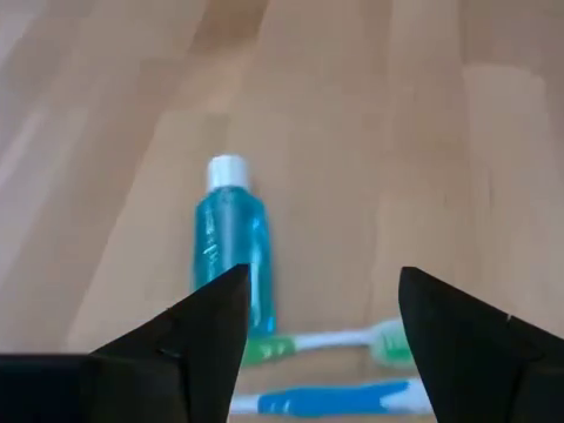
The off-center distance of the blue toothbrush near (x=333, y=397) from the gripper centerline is 0.8 cm right.
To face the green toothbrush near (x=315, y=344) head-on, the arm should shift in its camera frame down.
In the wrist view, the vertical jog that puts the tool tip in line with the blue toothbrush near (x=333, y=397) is 6.8 cm down.
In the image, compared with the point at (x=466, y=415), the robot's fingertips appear higher.
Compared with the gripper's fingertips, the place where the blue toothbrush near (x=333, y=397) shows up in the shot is lower.
